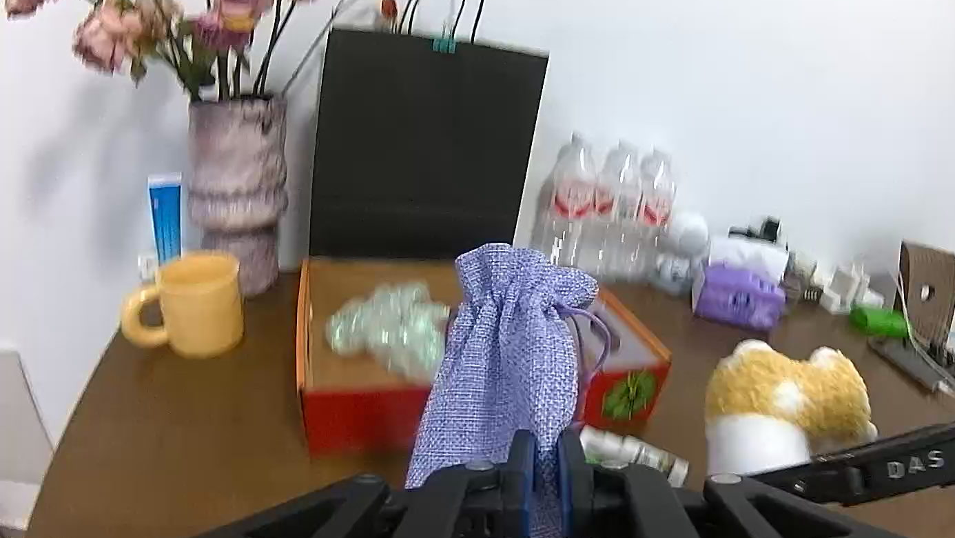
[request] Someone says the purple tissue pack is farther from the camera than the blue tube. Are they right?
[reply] Yes.
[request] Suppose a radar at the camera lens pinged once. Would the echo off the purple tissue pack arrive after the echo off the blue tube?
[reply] Yes.
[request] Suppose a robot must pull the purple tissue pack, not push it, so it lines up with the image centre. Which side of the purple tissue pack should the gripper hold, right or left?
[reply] Left.
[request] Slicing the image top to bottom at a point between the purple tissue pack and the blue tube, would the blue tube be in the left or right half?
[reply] Left.
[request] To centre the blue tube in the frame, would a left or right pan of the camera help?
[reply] Left.
